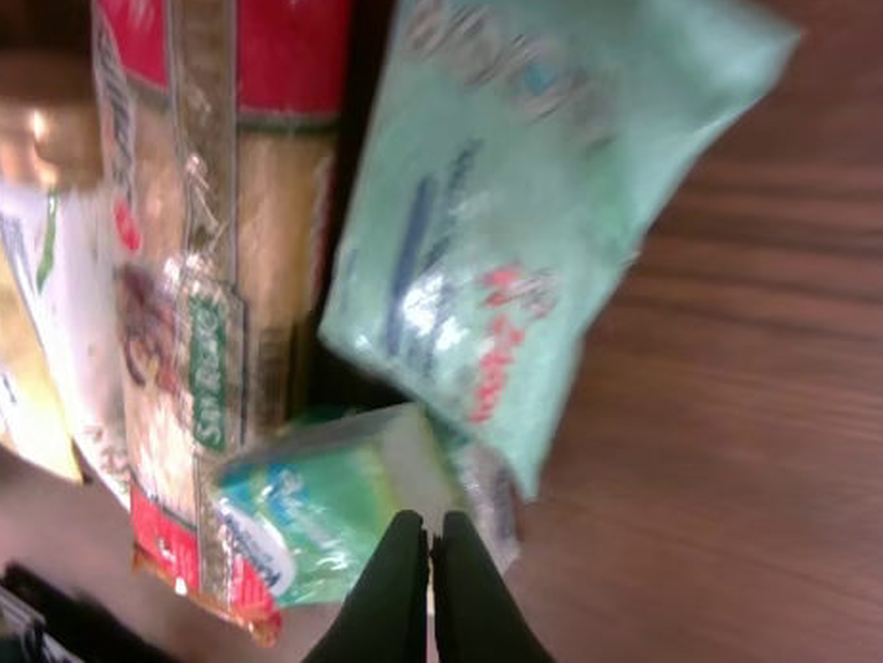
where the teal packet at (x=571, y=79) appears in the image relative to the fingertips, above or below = above
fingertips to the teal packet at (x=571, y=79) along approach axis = 4.7 centimetres
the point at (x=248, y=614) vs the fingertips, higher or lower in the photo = lower
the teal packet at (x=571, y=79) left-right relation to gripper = right
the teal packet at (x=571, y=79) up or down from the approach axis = up
